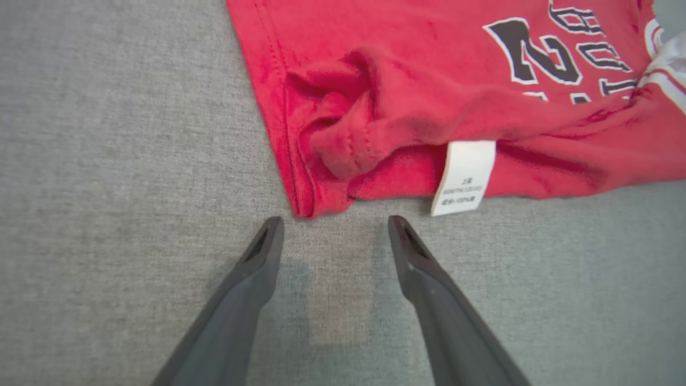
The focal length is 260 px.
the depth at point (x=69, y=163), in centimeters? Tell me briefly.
8.7 cm or so.
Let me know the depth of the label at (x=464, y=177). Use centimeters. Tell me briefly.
Close to 10.5 cm.
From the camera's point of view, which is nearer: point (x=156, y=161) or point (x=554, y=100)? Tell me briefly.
Point (x=156, y=161) sits closer.
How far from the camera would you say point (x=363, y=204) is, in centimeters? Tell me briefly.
I'd say 11.3 cm.
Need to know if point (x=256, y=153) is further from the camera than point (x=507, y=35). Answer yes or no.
No.
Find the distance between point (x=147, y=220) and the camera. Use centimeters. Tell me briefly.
It's about 9.0 cm away.
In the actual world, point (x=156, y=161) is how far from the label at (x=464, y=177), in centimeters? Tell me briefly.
Roughly 11.7 cm.
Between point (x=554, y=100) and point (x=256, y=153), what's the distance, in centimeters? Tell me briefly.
Somewhere around 17.8 cm.
